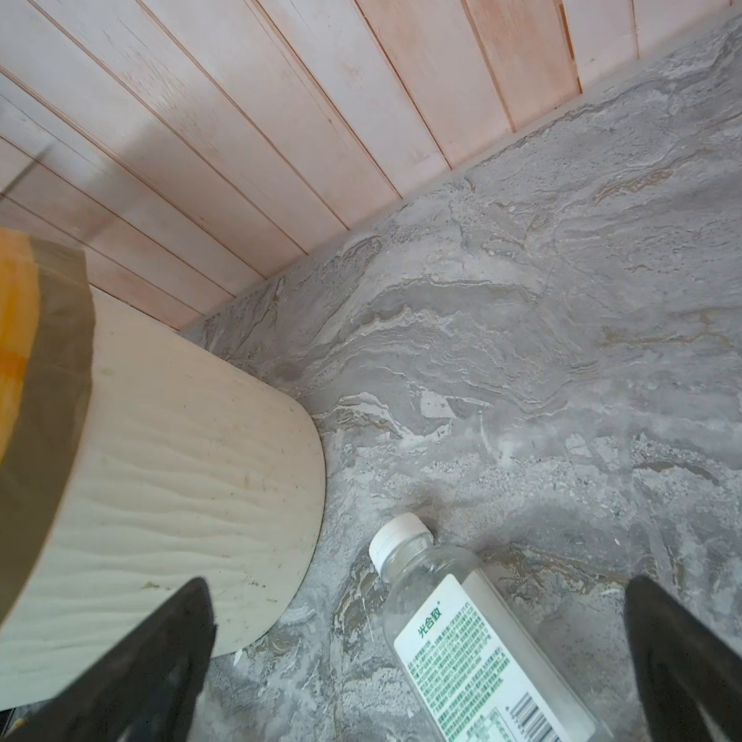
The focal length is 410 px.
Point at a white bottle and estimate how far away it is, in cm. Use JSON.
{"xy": [492, 691], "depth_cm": 20.1}
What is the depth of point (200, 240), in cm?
51.4
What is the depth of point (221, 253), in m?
0.533
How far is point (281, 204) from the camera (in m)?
0.478
